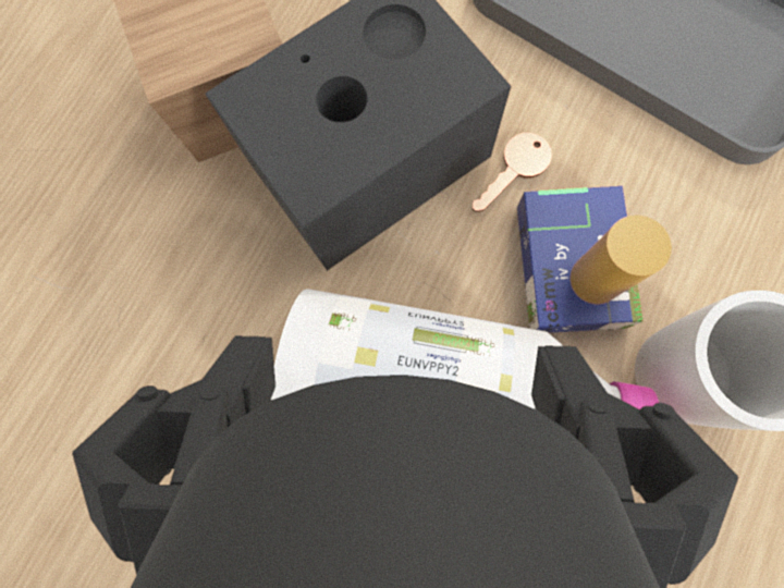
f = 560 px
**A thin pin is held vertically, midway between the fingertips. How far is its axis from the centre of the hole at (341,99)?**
0.108 m

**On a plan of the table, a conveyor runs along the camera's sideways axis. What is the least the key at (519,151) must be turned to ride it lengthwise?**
37 deg

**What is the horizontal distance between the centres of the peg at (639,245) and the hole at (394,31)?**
0.125 m

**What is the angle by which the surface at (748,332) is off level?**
88 deg

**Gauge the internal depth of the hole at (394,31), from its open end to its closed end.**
0.004 m

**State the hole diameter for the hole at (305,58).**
0.004 m

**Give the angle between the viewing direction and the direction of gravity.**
13 deg

